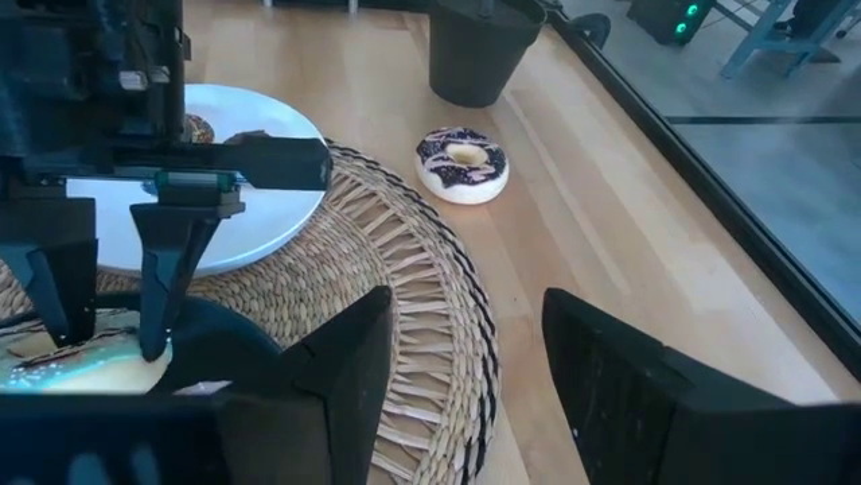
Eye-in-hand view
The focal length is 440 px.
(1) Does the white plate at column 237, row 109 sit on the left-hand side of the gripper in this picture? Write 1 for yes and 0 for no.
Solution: 1
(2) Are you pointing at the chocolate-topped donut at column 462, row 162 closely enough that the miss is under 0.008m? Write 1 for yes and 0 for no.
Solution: 0
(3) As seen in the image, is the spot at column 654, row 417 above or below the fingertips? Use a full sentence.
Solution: In the image, the spot at column 654, row 417 is below the fingertips.
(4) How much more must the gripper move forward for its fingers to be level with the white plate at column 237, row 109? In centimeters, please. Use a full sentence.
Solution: Looking down the gripper's axis, the fingertips are behind the white plate at column 237, row 109 by 29.4cm.
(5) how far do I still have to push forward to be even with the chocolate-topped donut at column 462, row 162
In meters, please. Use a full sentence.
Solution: The remaining forward travel before the fingers are even with the chocolate-topped donut at column 462, row 162 is 0.282m.
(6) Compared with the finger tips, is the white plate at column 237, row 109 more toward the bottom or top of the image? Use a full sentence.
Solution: The white plate at column 237, row 109 is nearer the top of the image than the finger tips.
